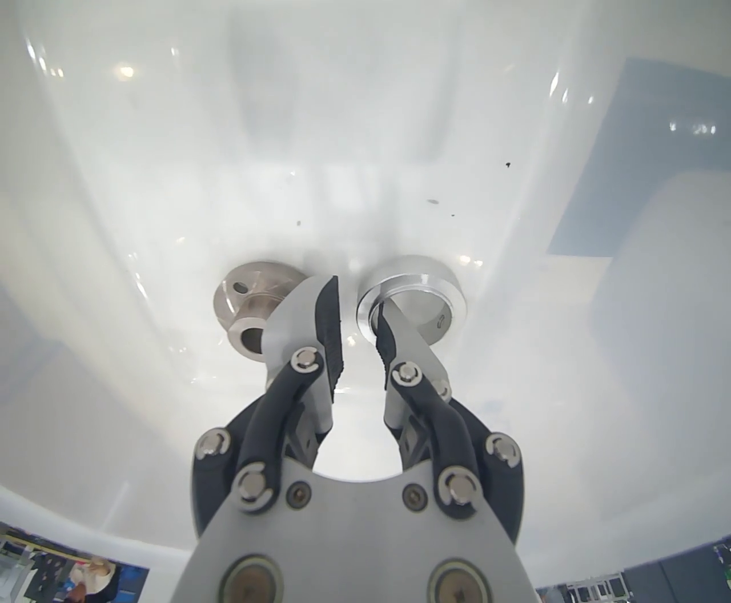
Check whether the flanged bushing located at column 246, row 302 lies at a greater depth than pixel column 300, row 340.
yes

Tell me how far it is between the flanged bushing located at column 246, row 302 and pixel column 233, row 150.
6.0 cm

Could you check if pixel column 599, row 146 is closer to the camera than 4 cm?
no

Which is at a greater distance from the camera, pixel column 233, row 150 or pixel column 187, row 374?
pixel column 187, row 374

